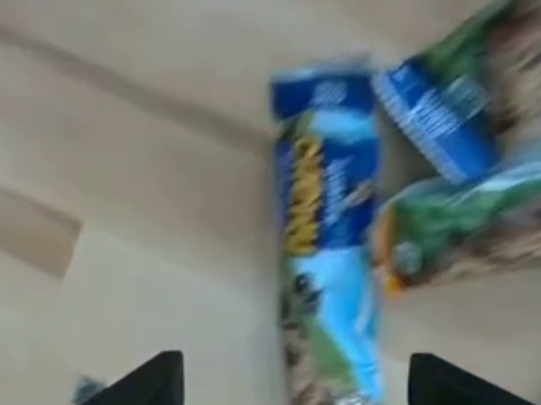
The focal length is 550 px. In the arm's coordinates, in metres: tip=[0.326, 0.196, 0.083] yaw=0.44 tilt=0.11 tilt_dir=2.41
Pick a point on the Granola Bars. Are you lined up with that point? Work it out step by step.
Granola Bars: at (330, 293)
Going straight down, the gripper lands at: (289, 301)
Gap right in the image ≈ 0.012 m
Gap up in the image ≈ 0.003 m
Image right, in the arm's axes = (cos(yaw), sin(yaw)) = (cos(0.44), sin(0.44)) = (0.905, 0.426)
Image up, in the arm's axes = (-sin(yaw), cos(yaw)) = (-0.426, 0.905)
Move = gap right × image right + gap up × image up = 0.012 × (0.905, 0.426) + 0.003 × (-0.426, 0.905) = (0.010, 0.008) m
Goal = tip + move = (0.326, 0.196) + (0.010, 0.008) = (0.336, 0.204) m
Length of the move = √(0.010² + 0.008²) = 0.013 m
Lined up (within 0.02 m)? 0.013 < 0.02, so yes
